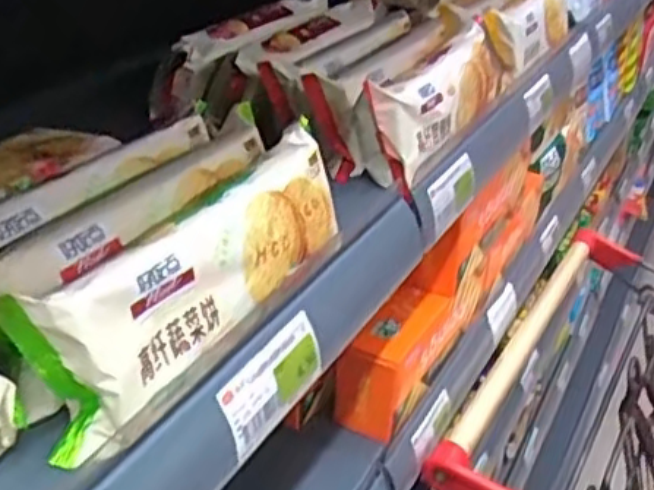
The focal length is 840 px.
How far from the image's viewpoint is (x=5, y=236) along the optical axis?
39.6 cm

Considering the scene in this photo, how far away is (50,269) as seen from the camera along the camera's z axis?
0.37m

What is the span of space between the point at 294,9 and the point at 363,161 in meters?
0.25

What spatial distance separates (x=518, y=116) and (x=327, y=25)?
196 millimetres

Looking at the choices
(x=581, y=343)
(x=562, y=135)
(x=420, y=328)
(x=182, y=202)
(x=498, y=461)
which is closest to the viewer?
(x=182, y=202)

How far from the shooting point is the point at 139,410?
0.35 metres

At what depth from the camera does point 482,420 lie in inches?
41.45

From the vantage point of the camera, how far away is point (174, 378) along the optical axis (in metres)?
0.37

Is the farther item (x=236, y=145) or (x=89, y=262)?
(x=236, y=145)

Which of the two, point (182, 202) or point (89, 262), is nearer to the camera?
point (89, 262)

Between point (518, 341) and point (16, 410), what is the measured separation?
81.1 centimetres

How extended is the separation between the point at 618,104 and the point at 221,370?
114.7 centimetres

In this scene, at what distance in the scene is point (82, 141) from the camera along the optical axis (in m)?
0.54

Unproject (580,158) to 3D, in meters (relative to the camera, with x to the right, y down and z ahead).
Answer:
(0.364, -0.124, 1.181)

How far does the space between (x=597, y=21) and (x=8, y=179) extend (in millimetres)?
742

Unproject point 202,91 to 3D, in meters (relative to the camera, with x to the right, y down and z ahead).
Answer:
(-0.094, -0.116, 0.645)

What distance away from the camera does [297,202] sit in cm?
44.6

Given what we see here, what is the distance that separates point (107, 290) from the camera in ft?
1.13

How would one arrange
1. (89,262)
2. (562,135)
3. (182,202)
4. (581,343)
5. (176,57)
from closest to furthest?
(89,262) → (182,202) → (176,57) → (562,135) → (581,343)

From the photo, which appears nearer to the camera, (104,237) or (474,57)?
(104,237)

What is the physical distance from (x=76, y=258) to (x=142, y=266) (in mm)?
38

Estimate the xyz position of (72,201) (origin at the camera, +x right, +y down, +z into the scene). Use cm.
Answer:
(-12.6, -2.2, 43.1)

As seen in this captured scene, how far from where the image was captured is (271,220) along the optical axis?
42.5 centimetres
